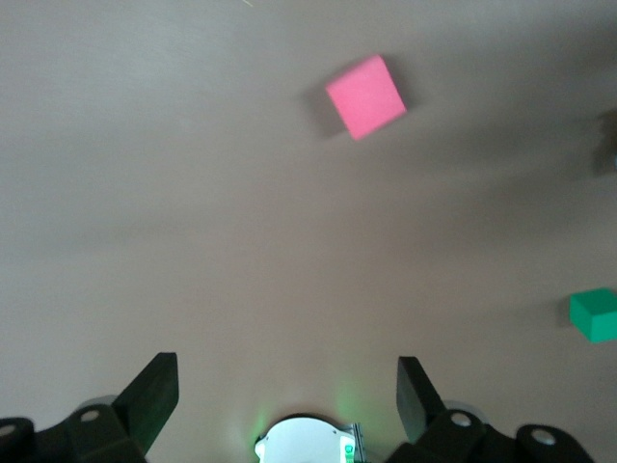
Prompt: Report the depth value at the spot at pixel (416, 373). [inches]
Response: ~5.3 in.

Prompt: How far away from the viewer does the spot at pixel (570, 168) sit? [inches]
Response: ~18.0 in.

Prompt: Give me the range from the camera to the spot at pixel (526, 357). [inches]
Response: ~23.6 in.

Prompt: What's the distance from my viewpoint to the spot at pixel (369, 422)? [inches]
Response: ~26.7 in.

